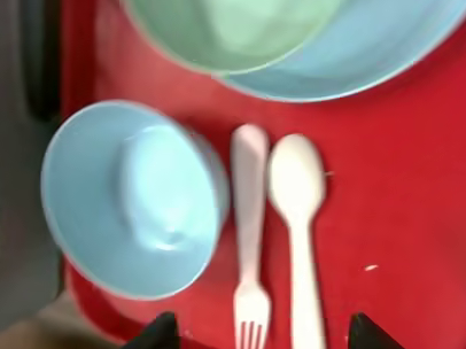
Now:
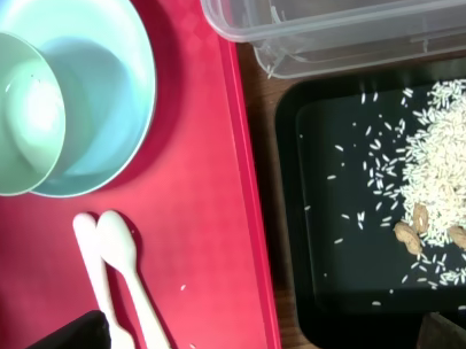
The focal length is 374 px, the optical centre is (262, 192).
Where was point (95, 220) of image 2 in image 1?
[272, 142]
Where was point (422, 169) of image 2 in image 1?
out of view
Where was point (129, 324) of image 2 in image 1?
[273, 286]
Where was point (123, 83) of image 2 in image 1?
out of view
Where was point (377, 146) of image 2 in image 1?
out of view
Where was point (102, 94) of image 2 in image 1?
out of view
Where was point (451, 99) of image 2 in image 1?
out of view
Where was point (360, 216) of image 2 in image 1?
out of view
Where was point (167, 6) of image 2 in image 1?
out of view
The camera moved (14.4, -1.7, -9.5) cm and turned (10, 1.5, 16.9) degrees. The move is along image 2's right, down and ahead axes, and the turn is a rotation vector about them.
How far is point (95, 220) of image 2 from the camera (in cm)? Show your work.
Same point in image 1: (272, 142)
Lens distortion: small
Corrected for the turn = (272, 142) rotated by (-10, -1.5, -16.9) degrees = (257, 207)
Parallax in x = 257 - 95 = 162 px
Pixels from centre = 257 - 262 = -5 px
Depth = (focal length * move right - pixels from centre * move ahead) / parallax = (374 * 14.4 - (-5) * (-9.5)) / 162 = (5385.6 - 47.5) / 162 = 5338.1 / 162 = 33.0 cm
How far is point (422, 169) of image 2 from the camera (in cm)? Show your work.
Same point in image 1: out of view, so can't triangulate
Depth: about 26.3 cm
